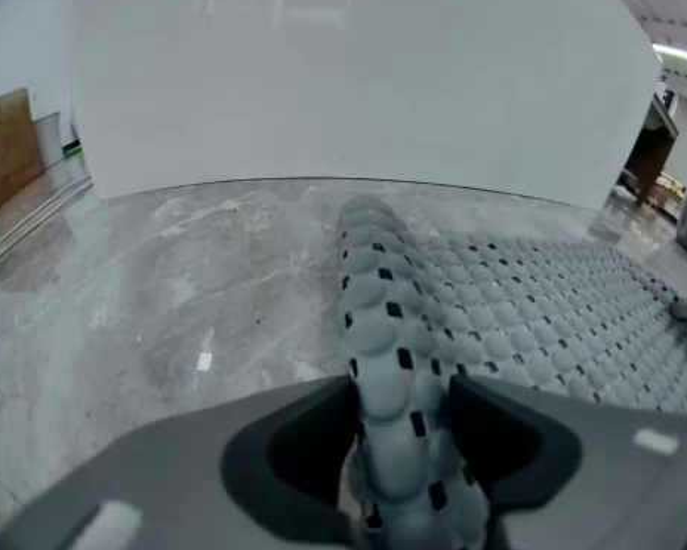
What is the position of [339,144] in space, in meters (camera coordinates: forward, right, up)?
(0.317, -0.013, 0.199)

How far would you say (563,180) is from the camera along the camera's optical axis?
0.341 meters

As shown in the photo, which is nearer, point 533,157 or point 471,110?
point 471,110

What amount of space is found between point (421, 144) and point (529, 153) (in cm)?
23.9

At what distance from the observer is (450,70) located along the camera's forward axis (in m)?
0.230

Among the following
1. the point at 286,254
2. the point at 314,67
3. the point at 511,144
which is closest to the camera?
the point at 286,254

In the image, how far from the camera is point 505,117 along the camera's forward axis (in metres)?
0.269

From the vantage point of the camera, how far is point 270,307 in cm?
16.9

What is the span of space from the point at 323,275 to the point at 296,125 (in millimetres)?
245

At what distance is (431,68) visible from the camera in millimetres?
232

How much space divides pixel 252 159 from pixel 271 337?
0.295 m

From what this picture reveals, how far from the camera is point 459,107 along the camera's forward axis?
0.268 m

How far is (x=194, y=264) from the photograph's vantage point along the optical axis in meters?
0.201

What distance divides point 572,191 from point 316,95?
0.628m

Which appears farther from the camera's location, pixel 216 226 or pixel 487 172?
pixel 487 172

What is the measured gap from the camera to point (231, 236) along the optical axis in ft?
0.759

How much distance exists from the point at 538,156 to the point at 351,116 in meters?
0.382

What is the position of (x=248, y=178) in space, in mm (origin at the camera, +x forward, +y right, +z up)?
(347, -159, 152)

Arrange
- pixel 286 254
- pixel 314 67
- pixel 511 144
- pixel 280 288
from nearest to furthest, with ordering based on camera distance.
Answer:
pixel 280 288, pixel 286 254, pixel 314 67, pixel 511 144

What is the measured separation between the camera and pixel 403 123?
293mm

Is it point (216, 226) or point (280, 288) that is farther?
point (216, 226)

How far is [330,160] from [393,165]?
0.102 metres

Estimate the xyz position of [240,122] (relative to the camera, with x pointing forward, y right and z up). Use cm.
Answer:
(28.6, -16.0, 21.6)
